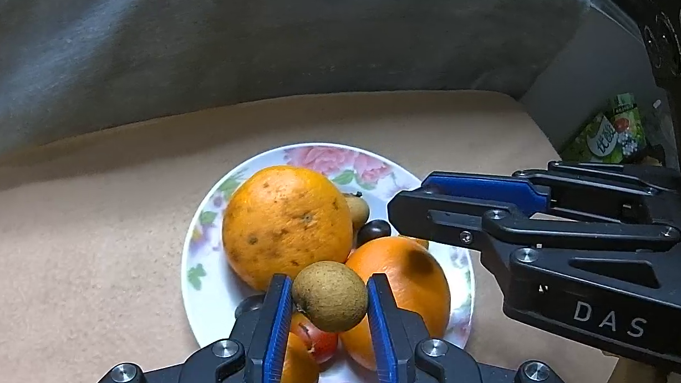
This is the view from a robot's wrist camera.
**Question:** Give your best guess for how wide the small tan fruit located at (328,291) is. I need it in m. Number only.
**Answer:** 0.026

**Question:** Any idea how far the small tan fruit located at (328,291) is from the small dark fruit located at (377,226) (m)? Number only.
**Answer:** 0.118

